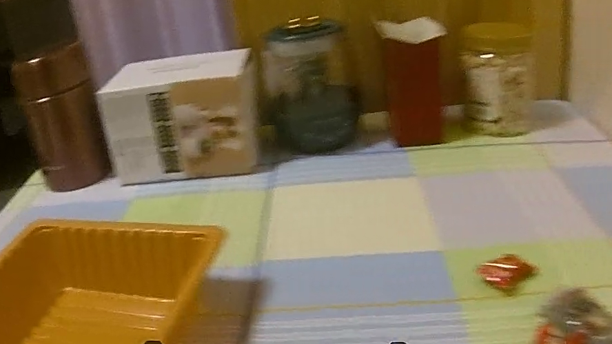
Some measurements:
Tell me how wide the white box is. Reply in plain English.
Just about 0.197 meters.
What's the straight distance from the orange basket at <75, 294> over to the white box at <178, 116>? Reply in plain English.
Best guess: 0.256 meters.
